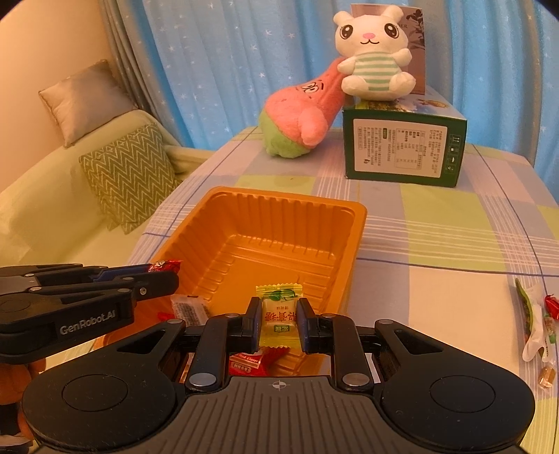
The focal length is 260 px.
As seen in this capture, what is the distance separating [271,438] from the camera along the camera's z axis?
0.040m

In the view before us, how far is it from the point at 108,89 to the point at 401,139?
55.50 inches

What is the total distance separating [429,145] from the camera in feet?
1.130

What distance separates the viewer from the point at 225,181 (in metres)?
0.498

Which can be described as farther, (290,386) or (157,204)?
(157,204)

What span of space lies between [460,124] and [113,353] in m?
0.459

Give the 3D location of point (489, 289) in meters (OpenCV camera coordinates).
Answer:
(0.260, 0.059, 0.241)

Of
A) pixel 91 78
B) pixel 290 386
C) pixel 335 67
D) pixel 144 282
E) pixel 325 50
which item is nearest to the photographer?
pixel 290 386

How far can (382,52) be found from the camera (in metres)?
0.302

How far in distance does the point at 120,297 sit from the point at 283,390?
0.105m

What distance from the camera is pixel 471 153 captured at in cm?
45.5

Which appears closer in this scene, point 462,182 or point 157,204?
point 462,182

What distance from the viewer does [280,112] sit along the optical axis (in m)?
0.460

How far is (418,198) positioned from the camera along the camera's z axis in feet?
1.231

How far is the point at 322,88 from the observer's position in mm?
458

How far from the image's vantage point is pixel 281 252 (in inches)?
13.61

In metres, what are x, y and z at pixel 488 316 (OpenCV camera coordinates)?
(0.241, 0.086, 0.220)

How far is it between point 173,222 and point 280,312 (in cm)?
35.4

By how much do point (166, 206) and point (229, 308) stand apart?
0.279m

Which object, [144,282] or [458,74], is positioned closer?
[144,282]

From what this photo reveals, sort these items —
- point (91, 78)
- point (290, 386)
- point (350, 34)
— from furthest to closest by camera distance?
point (91, 78) → point (350, 34) → point (290, 386)

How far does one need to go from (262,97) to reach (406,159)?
667 millimetres

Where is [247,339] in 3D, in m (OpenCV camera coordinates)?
(-0.011, 0.035, 0.090)
